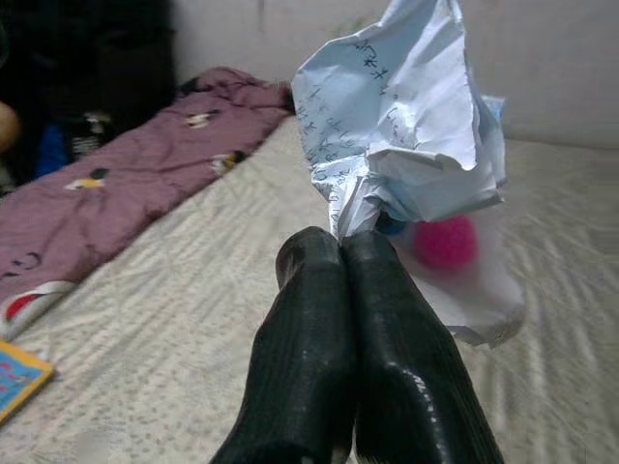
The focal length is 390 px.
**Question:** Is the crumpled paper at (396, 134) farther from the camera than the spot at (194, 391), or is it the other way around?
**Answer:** spot at (194, 391)

